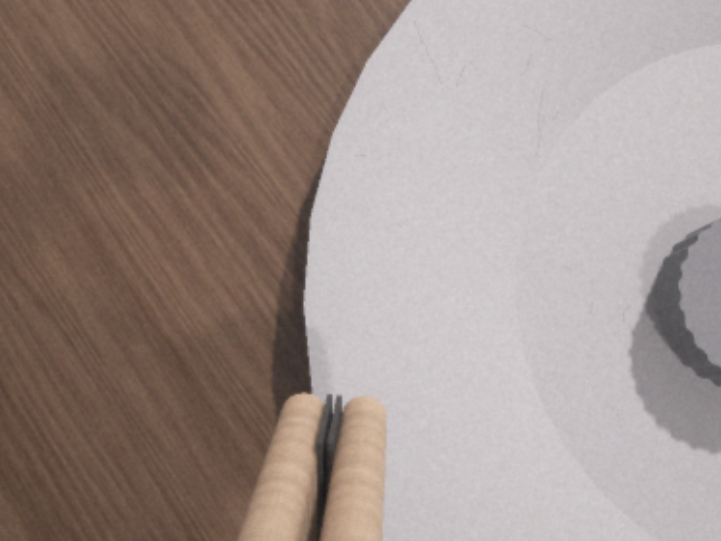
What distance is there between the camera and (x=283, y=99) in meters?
0.182

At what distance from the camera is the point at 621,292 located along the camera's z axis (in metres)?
0.165

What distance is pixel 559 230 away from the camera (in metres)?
0.169

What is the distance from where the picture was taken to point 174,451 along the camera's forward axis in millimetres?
165

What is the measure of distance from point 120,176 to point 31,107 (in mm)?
34

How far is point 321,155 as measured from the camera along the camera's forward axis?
17.9 centimetres

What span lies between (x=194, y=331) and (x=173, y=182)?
42 mm

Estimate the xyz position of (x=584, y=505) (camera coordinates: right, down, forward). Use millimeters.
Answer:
(56, 58, 154)

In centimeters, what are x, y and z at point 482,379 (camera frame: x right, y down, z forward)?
(3.1, 2.8, 15.8)

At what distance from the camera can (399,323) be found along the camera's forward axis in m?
0.158

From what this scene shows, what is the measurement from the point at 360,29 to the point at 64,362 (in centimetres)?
12.4

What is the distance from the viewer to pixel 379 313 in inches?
6.20

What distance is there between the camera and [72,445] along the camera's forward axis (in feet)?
0.544

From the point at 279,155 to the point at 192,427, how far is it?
0.254ft
